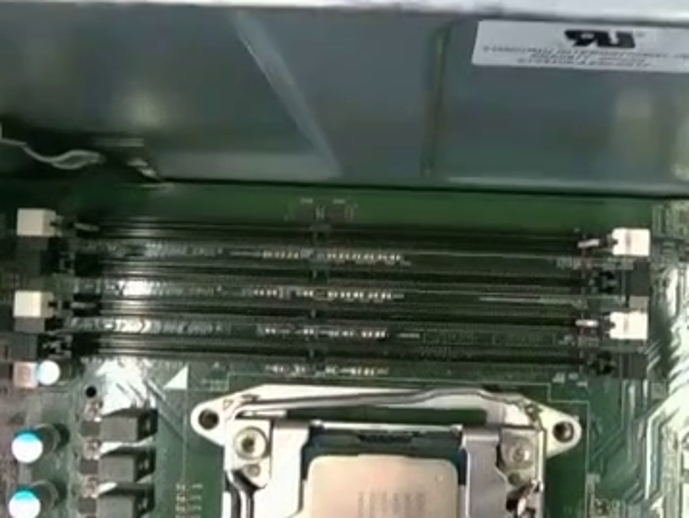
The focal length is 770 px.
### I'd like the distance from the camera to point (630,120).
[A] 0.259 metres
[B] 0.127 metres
[B]

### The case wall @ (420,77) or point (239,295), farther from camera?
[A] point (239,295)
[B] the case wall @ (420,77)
[A]

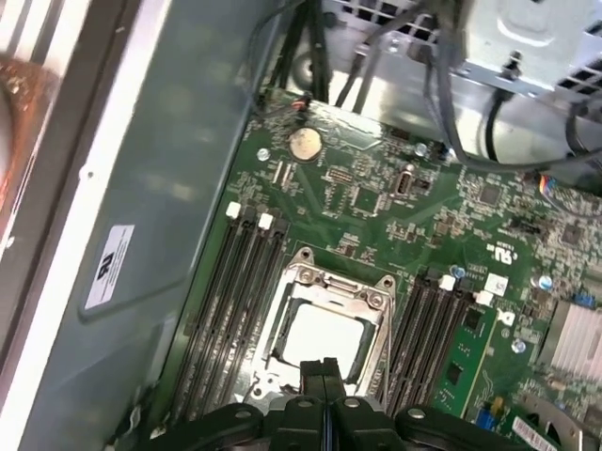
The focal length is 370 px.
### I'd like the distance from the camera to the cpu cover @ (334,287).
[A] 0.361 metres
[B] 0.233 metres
[B]

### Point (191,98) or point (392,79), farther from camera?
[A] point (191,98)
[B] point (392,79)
[B]

